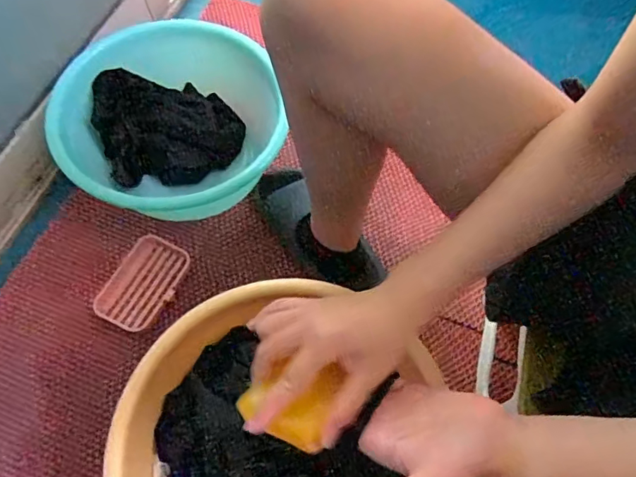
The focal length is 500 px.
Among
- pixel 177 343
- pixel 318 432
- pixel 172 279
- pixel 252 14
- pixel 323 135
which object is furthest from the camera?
pixel 252 14

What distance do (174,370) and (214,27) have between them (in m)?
0.495

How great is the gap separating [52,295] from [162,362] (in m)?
0.288

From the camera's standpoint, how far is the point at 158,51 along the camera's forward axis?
761mm

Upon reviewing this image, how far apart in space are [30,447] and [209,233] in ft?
1.290

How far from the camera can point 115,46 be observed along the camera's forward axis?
72.9 centimetres

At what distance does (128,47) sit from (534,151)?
1.994 feet

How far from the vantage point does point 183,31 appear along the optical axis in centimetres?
75.2

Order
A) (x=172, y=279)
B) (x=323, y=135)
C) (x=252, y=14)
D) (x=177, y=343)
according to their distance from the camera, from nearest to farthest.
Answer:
1. (x=323, y=135)
2. (x=177, y=343)
3. (x=172, y=279)
4. (x=252, y=14)

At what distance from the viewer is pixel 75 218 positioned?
77.1cm

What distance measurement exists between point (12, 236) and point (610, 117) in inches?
29.19

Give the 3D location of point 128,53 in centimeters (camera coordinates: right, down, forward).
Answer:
(-27.6, -27.1, 74.4)

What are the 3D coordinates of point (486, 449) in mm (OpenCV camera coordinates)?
(108, 136, 320)

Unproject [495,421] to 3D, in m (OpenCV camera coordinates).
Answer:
(0.119, 0.123, 0.334)

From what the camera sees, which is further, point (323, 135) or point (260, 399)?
point (323, 135)

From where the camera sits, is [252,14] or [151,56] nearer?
[151,56]

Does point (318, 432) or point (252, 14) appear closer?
point (318, 432)

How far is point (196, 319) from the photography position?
587mm

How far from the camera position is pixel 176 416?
60.2cm

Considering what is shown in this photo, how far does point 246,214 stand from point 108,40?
1.027 ft

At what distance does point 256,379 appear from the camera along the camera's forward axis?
365 millimetres

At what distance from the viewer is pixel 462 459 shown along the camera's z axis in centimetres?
31.7

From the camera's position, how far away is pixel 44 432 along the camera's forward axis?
75.3 centimetres
